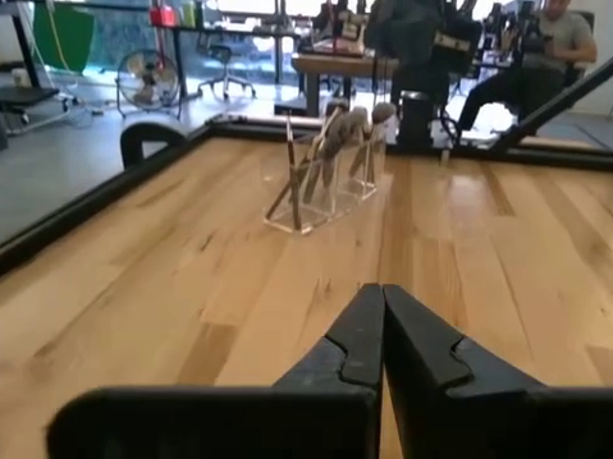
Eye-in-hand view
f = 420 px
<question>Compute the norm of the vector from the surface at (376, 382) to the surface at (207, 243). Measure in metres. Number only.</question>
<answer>0.40</answer>
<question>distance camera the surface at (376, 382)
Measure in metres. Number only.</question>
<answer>0.06</answer>
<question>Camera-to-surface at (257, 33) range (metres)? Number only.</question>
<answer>3.65</answer>
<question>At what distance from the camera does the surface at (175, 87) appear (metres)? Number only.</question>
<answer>4.28</answer>
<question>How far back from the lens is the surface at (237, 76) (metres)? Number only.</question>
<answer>4.36</answer>
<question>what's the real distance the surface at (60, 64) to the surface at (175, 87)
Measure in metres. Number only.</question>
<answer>1.26</answer>
